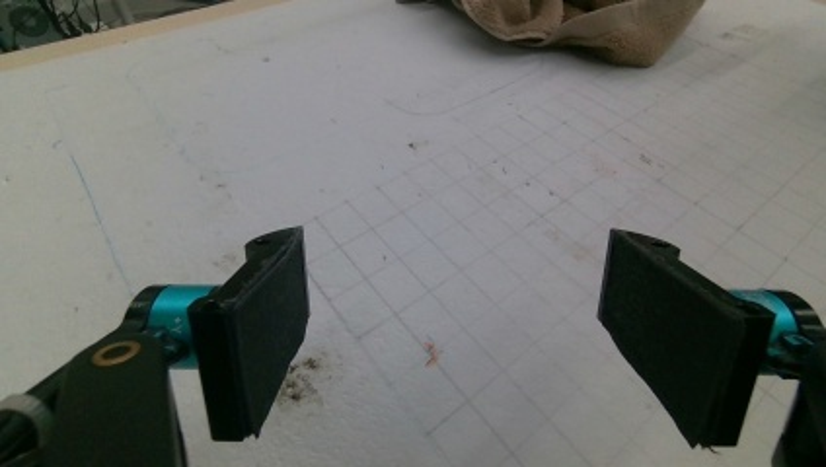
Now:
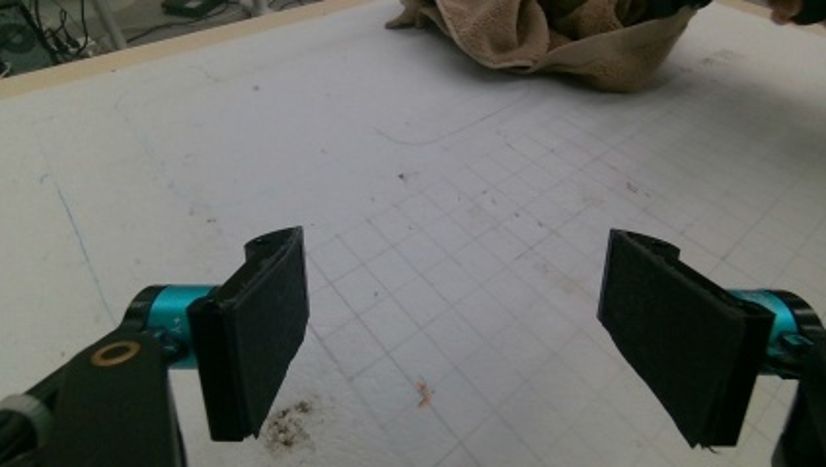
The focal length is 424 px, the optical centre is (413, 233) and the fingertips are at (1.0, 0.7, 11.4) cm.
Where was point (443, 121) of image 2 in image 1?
[453, 93]
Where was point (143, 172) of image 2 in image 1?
[154, 139]
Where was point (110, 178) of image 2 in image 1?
[121, 144]
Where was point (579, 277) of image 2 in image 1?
[590, 244]
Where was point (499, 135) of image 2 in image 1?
[511, 106]
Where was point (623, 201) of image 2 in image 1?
[637, 172]
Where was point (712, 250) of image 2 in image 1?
[727, 220]
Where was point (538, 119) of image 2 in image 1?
[551, 92]
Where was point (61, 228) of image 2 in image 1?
[74, 191]
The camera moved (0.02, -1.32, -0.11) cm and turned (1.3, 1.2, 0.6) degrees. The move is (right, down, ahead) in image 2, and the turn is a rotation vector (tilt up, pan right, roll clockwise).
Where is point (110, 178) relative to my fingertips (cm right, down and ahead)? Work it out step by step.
In image 1: (121, 144)
Lens distortion: small
Without the rotation = (121, 144) rotated by (-1.3, -1.2, -0.6) degrees = (108, 156)
Shift in y = 156 - 178 = -22 px
Pixels from centre = 156 - 233 = -77 px
Depth = (focal length * move down - pixels from centre * move ahead) / shift = (424 * (-1.32) - (-77) * (-0.11)) / (-22) = (-559.68 - 8.47) / (-22) = -568.15 / (-22) = 25.8 cm
Right of the camera ~ -18.7 cm
Down from the camera ~ -3.4 cm
From the fingertips = (right, down, depth) - fingertips = (-18.7, -3.4, 25.8) - (1.0, 0.7, 11.4) = (-19.7, -4.1, 14.4) cm
Between the fingers? no
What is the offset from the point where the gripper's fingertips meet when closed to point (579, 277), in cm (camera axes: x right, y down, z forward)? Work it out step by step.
In image 1: (590, 244)
Lens distortion: small
Without the rotation = (590, 244) rotated by (-1.3, -1.2, -0.6) degrees = (580, 252)
Shift in y = 252 - 277 = -25 px
Pixels from centre = 252 - 233 = 19 px
Depth = (focal length * move down - pixels from centre * move ahead) / shift = (424 * (-1.32) - 19 * (-0.11)) / (-25) = (-559.68 - (-2.09)) / (-25) = -557.59 / (-25) = 22.3 cm
Right of the camera = (x - centre x) * depth / focal length = (579 - 413) * 22.3 / 424 = 8.7 cm
Down from the camera = (y - centre y) * depth / focal length = (277 - 233) * 22.3 / 424 = 2.3 cm
From the fingertips = (right, down, depth) - fingertips = (8.7, 2.3, 22.3) - (1.0, 0.7, 11.4) = (7.7, 1.6, 10.9) cm
Between the fingers? no
